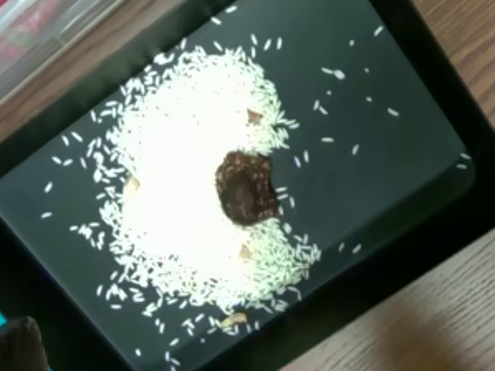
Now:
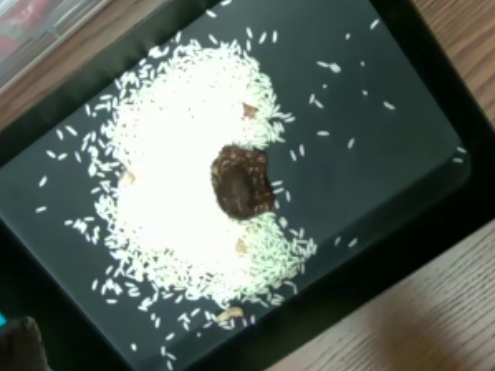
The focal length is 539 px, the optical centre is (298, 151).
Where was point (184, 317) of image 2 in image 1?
[188, 322]
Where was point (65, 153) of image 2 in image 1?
[70, 159]
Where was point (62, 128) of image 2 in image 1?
[67, 134]
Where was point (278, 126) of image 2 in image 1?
[283, 133]
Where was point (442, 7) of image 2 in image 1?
[447, 14]
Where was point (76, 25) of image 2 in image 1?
[83, 32]
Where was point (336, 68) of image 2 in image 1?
[341, 75]
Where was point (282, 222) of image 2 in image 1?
[286, 228]
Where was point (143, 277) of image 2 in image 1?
[147, 282]
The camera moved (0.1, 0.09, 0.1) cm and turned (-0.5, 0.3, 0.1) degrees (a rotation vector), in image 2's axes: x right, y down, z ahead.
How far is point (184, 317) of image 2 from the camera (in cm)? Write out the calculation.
Match in image 1: (188, 322)
Lens distortion: small
Corrected for the turn = (188, 322) rotated by (0.5, -0.3, -0.1) degrees = (186, 317)
Parallax in x = 186 − 184 = 2 px, too small to triangulate
Depth ≈ 33.2 cm
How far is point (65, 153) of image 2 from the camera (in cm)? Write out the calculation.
Match in image 1: (70, 159)
Lens distortion: small
Corrected for the turn = (70, 159) rotated by (0.5, -0.3, -0.1) degrees = (67, 155)
Parallax in x = 67 − 65 = 2 px, too small to triangulate
Depth ≈ 30.9 cm
